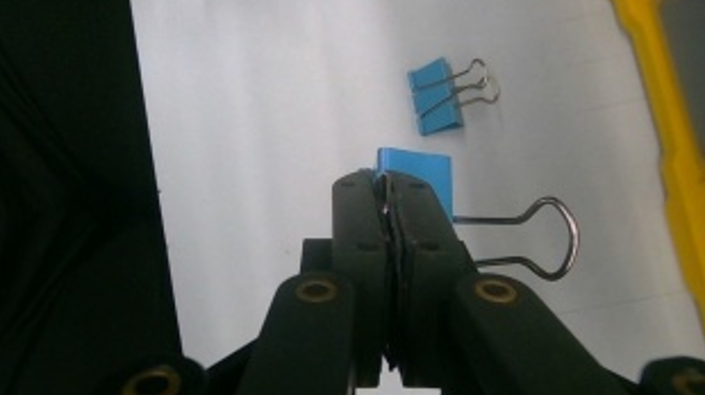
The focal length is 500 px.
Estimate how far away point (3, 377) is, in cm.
39.3
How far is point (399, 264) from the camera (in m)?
0.088
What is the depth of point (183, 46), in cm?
33.7
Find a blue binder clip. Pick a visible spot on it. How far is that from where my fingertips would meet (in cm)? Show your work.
Where the fingertips would meet: pixel (377, 230), depth ≈ 11.2 cm
Blue binder clip: pixel (437, 105), depth ≈ 30.1 cm
Forward = object depth − fingertip depth = 30.1 − 11.2 = 18.9 cm
Right of the fingertips ≈ 5.2 cm
Down from the fingertips ≈ -6.5 cm
Total distance = √(forward² + right² + down²) = √(18.9² + 5.2² + (-6.5)²) = 20.7 cm
